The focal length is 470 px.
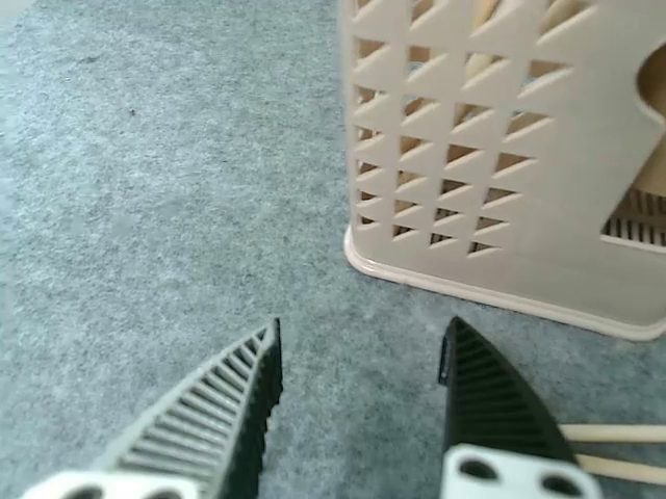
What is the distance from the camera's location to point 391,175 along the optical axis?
0.159m

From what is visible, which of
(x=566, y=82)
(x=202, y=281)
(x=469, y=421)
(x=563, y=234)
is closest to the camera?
(x=469, y=421)

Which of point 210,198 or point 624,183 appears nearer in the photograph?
point 624,183

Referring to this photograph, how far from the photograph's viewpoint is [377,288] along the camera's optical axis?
0.644 feet

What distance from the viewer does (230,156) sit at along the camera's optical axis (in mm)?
245

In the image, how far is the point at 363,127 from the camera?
0.484 feet

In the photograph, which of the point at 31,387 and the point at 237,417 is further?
the point at 31,387

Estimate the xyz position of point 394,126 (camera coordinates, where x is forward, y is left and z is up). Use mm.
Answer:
(143, -19, 39)

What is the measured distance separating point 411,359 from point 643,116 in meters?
0.108

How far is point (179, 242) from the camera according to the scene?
21.8 cm

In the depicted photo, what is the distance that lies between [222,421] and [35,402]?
0.133m

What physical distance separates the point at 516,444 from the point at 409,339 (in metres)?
0.101

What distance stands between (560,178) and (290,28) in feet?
0.748

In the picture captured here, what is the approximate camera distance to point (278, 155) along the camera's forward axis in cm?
24.3

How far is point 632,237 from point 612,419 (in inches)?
2.51

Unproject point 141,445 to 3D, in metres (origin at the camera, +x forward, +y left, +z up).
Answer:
(0.084, 0.034, -0.034)

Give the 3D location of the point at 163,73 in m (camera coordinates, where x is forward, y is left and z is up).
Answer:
(0.291, 0.103, 0.111)

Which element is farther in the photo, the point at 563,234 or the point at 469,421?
the point at 563,234

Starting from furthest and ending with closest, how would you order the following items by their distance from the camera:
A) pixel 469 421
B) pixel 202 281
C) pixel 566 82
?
pixel 202 281 → pixel 566 82 → pixel 469 421

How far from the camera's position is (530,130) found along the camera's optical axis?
0.127 meters

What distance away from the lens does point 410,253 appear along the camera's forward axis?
0.188 meters

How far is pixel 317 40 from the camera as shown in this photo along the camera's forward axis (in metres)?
0.297

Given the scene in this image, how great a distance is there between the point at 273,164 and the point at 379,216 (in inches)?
3.29
